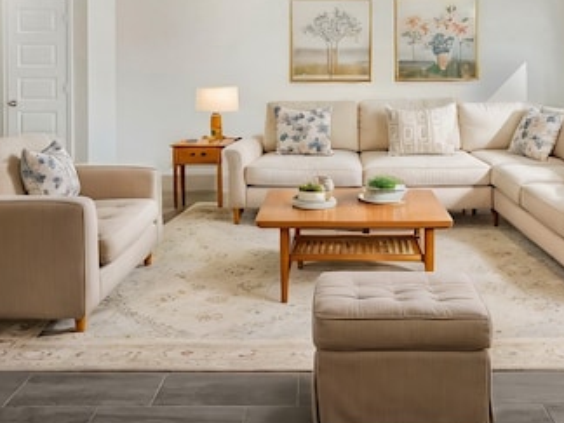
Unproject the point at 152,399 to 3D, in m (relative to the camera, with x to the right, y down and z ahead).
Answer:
(-0.47, 0.69, 2.89)

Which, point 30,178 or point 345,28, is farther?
point 345,28

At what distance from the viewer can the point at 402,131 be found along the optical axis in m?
6.50

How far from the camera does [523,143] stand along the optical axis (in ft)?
20.5

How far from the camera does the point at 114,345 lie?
3.44 m

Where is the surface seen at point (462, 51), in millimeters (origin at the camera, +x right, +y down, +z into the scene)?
(1856, -1647, 7630)

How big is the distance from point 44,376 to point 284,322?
111 centimetres

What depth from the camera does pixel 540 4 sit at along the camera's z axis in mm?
7513

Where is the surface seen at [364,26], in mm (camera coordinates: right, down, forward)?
(851, -1897, 7666)

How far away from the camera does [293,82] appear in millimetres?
7817

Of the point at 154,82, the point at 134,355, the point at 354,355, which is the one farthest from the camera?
the point at 154,82

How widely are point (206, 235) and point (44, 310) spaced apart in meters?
2.15

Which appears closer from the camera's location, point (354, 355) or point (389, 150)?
point (354, 355)

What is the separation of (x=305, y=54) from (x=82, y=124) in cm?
231

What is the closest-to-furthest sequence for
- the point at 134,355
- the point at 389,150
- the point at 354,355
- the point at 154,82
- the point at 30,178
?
the point at 354,355
the point at 134,355
the point at 30,178
the point at 389,150
the point at 154,82

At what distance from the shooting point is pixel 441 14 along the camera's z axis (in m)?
7.59

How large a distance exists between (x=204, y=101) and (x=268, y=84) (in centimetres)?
109

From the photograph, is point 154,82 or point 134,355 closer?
point 134,355

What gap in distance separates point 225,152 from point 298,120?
0.88m

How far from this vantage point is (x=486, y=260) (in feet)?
15.6

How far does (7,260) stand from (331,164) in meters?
3.10

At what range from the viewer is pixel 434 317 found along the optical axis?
2.48 m

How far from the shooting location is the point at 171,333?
11.8 ft
